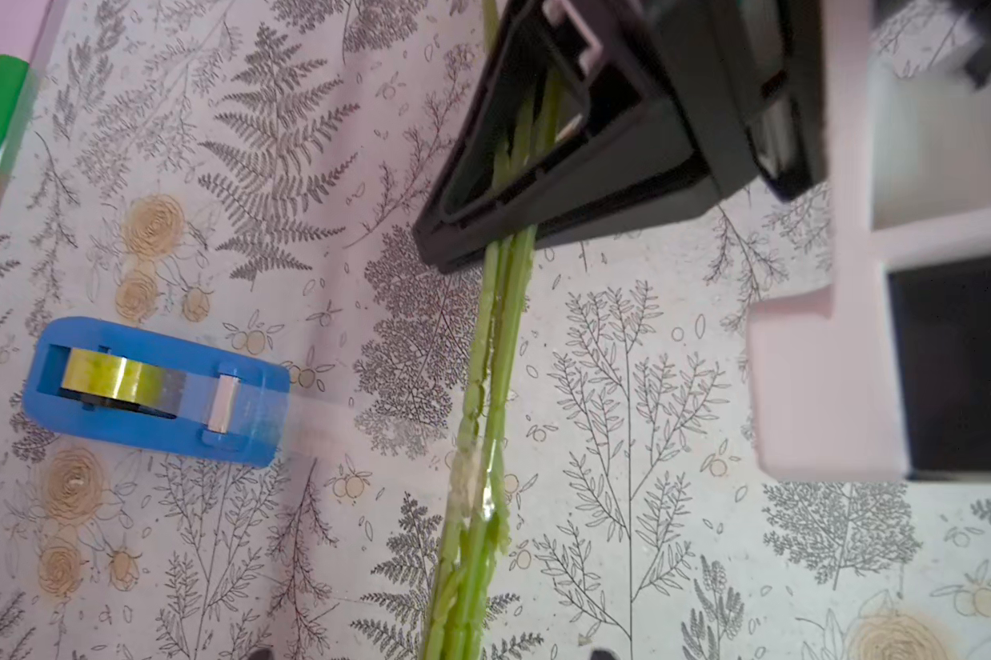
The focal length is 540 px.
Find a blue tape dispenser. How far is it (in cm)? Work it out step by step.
Position in the image: (123, 385)
Edge pixels: (31, 365), (283, 421)
Size in pixels = √((283 - 31)² + (421 - 365)²) = 258 px
Physical size ≈ 12.3 cm
Distance = focal length · physical size / size in pixels = 540 · 12.3 / 258 = 25.7 cm
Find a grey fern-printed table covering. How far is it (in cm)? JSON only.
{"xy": [924, 655], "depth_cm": 22.3}
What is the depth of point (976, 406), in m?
0.079
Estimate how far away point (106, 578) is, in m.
0.285
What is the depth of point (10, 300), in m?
0.326
